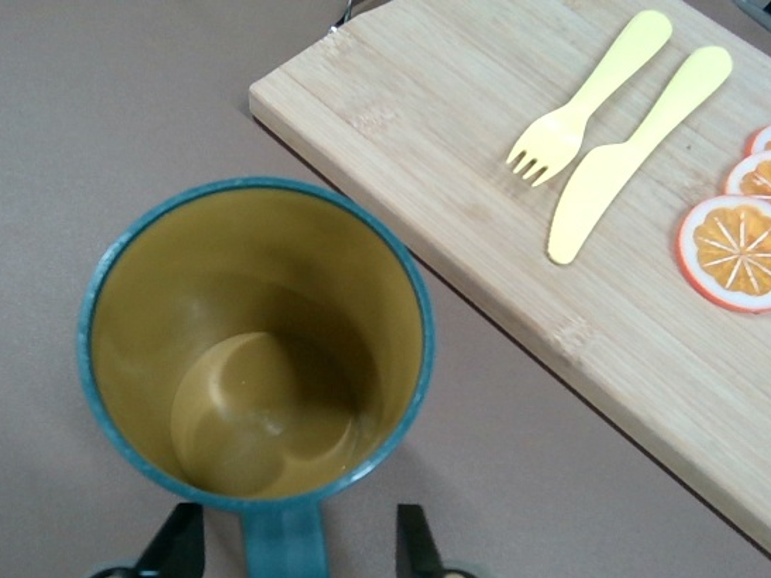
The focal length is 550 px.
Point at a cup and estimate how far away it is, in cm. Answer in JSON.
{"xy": [258, 330], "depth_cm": 22.3}
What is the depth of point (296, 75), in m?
0.264
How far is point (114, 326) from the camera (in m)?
0.138
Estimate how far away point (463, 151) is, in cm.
25.6
